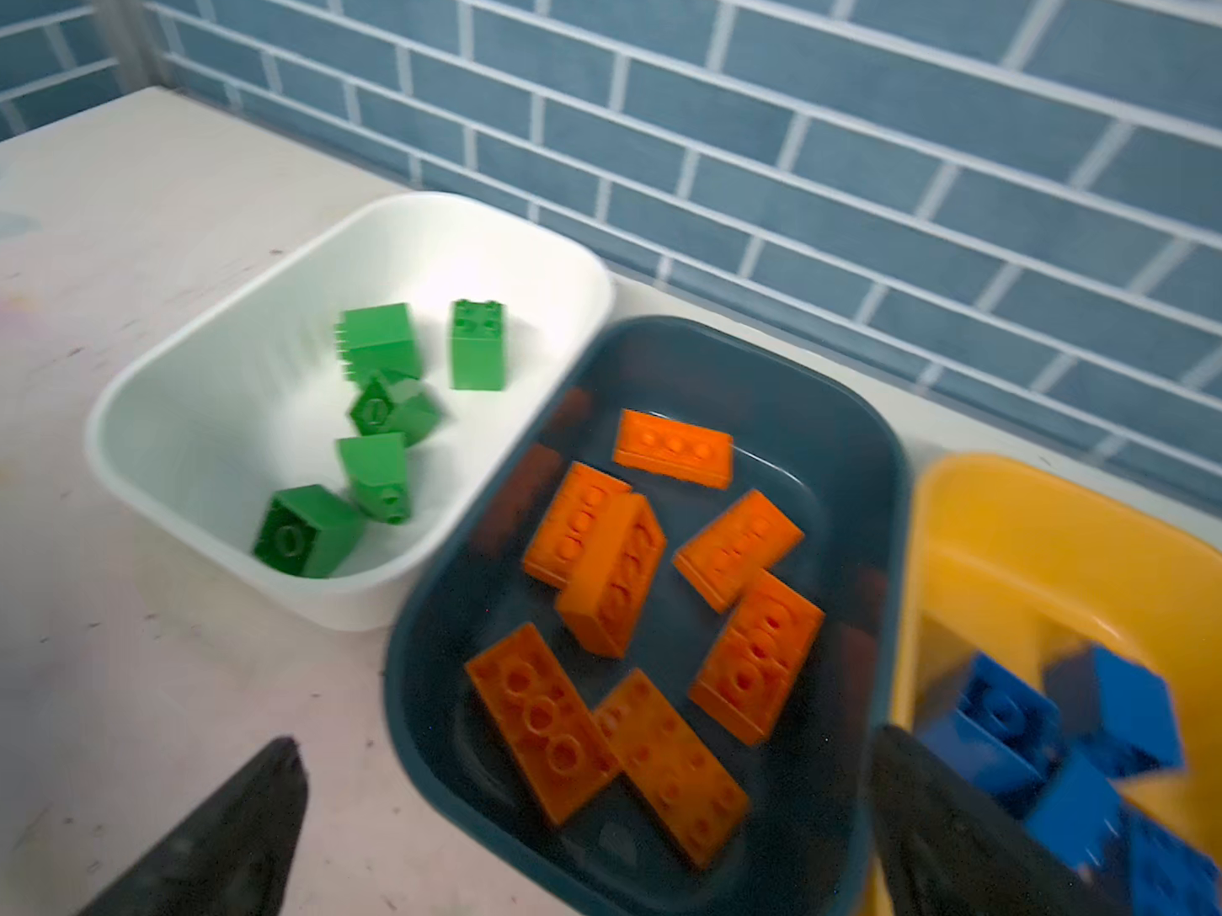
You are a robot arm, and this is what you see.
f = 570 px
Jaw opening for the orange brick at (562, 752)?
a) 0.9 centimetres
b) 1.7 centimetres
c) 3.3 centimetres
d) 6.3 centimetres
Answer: c)
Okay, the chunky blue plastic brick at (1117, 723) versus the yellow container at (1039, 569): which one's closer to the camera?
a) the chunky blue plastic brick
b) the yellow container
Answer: a)
